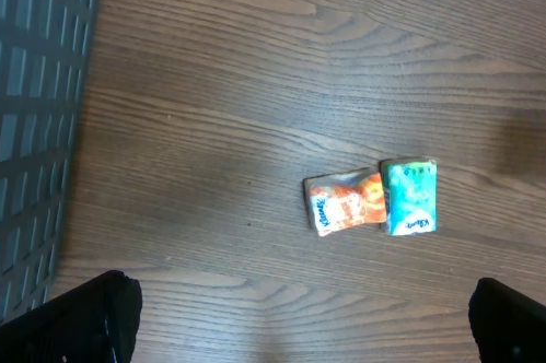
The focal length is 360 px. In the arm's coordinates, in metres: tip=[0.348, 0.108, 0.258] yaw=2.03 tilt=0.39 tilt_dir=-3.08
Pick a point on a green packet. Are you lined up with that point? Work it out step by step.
Green packet: pixel (407, 173)
Where the gripper would land: (259, 174)
Offset right in the image ≈ 0.144 m
Offset up in the image ≈ 0.004 m
Image right, in the arm's axes = (cos(yaw), sin(yaw)) = (cos(2.03), sin(2.03)) = (-0.443, 0.896)
Image up, in the arm's axes = (-sin(yaw), cos(yaw)) = (-0.896, -0.443)
Move = offset right * image right + offset up * image up = 0.144 * (-0.443, 0.896) + 0.004 * (-0.896, -0.443) = (-0.067, 0.127) m
New position = tip + move = (0.348, 0.108) + (-0.067, 0.127) = (0.281, 0.235) m
Distance to move = sqrt((-0.067)^2 + 0.127^2) = 0.144 m
Lined up (within 0.02 m)? 0.144 >= 0.02, so no
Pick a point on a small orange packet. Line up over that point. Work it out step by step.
Small orange packet: pixel (345, 195)
Where the gripper would land: (259, 174)
Offset right in the image ≈ 0.081 m
Offset up in the image ≈ -0.017 m
Image right, in the arm's axes = (cos(yaw), sin(yaw)) = (cos(2.03), sin(2.03)) = (-0.443, 0.896)
Image up, in the arm's axes = (-sin(yaw), cos(yaw)) = (-0.896, -0.443)
Move = offset right * image right + offset up * image up = 0.081 * (-0.443, 0.896) + (-0.017) * (-0.896, -0.443) = (-0.021, 0.080) m
New position = tip + move = (0.348, 0.108) + (-0.021, 0.080) = (0.327, 0.188) m
Distance to move = sqrt((-0.021)^2 + 0.080^2) = 0.083 m
Lined up already (within 0.02 m)? 0.083 >= 0.02, so no
